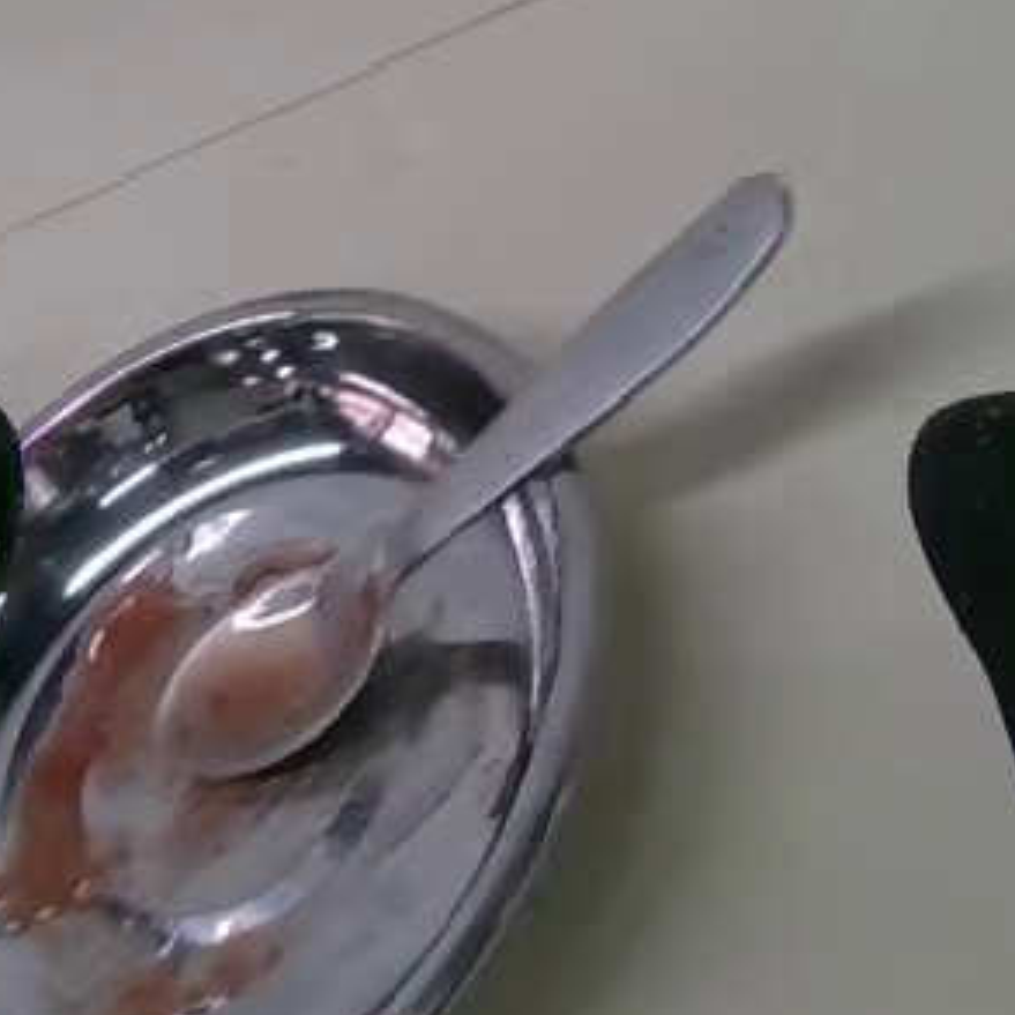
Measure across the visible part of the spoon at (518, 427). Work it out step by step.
Actual size ≈ 12.4 cm
Edge pixels: (183, 763), (768, 178)
Size in pixels = √((768 − 183)² + (763 − 178)²) = 827 px
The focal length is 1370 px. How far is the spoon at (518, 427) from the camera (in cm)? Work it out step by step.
Distance from the camera = focal length × actual size / size in pixels = 1370 × 12.4 / 827 = 20.5 cm
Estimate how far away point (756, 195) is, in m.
0.179
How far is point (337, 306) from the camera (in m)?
0.229
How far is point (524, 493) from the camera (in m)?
0.186
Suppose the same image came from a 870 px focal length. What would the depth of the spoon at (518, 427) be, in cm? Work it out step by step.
Distance from the camera = focal length × actual size / size in pixels = 870 × 12.4 / 827 = 13.0 cm
